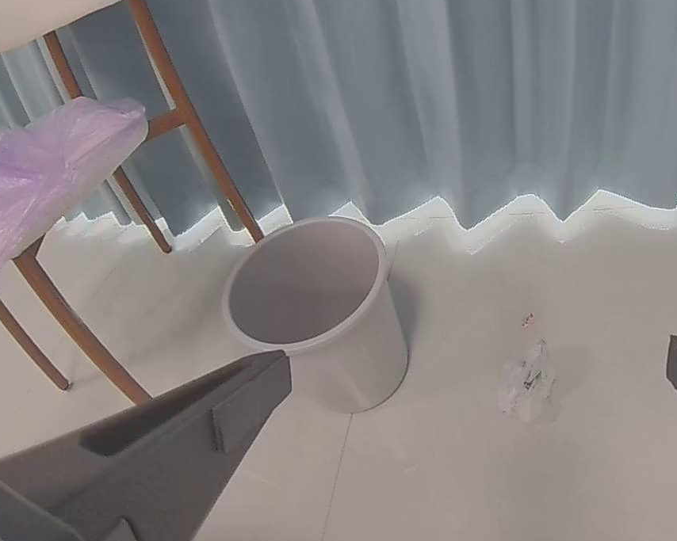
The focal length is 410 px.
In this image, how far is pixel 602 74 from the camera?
0.554 m

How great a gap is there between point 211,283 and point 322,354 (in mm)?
566

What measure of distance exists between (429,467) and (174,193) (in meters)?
0.887

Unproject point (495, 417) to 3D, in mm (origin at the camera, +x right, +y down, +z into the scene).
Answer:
(215, 226, 584)

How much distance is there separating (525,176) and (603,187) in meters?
0.179

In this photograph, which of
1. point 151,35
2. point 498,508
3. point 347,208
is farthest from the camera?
point 347,208

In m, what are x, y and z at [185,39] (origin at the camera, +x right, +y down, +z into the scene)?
(-0.343, -0.442, 0.774)

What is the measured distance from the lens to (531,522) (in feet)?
1.546

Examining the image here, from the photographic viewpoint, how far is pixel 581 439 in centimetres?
51.1

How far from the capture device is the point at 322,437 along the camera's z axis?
662 mm

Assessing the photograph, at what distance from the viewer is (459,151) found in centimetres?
70.2

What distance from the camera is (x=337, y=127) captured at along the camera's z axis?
2.607ft

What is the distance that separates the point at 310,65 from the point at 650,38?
2.083 feet

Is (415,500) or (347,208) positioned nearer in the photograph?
(415,500)

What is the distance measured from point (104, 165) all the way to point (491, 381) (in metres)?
0.650

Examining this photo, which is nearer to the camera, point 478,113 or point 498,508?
point 498,508

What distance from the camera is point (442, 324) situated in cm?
72.6

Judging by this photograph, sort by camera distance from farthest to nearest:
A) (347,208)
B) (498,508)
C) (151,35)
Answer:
(347,208)
(151,35)
(498,508)

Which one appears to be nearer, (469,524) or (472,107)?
(469,524)

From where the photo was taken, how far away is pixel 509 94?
2.211 ft

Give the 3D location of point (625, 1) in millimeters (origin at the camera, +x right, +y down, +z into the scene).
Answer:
(439, -417, 444)

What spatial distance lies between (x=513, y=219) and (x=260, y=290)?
0.540 metres

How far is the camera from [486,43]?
0.581 m
